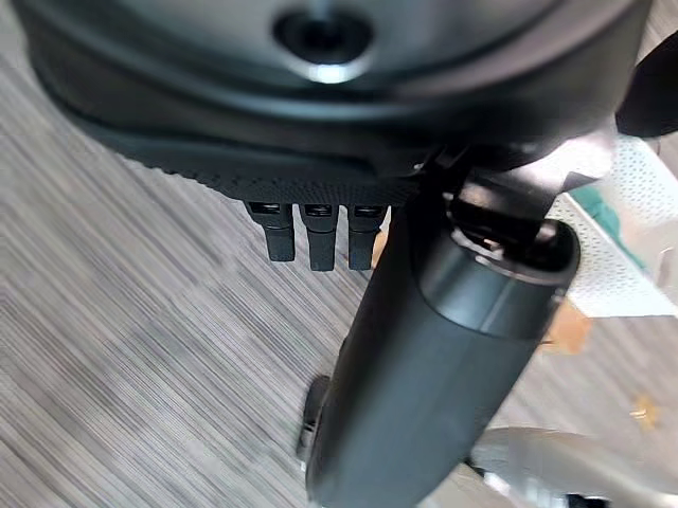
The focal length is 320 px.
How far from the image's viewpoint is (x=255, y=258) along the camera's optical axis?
65.2 cm

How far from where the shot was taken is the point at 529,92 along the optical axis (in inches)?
1.85

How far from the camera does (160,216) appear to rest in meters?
0.625

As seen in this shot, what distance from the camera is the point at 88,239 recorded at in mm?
604

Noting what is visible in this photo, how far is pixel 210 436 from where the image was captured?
0.625 m

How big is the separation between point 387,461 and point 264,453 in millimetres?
645

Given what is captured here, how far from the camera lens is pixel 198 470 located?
0.620m

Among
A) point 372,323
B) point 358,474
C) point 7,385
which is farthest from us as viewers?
point 7,385

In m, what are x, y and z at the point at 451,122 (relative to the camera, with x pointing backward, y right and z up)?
(-0.050, 0.015, 0.022)

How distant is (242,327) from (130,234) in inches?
10.82

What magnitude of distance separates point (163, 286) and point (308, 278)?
0.910 feet

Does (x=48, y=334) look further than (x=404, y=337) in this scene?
Yes

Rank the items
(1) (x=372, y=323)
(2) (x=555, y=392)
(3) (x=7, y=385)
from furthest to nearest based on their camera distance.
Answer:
(2) (x=555, y=392) → (3) (x=7, y=385) → (1) (x=372, y=323)

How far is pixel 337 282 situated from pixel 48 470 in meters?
0.636

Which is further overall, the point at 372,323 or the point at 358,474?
the point at 358,474

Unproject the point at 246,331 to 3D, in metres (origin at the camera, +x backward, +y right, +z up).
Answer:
(-0.642, -0.217, -0.133)

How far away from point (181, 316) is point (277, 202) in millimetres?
626

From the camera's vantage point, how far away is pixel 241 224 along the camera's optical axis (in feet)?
2.131

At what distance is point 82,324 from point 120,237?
175 millimetres

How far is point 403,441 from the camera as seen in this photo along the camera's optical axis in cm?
9.8

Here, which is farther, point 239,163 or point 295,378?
point 295,378

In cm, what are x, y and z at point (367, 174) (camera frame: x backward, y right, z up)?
(-6.6, 0.3, 1.9)

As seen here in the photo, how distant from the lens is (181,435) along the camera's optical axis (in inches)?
24.31
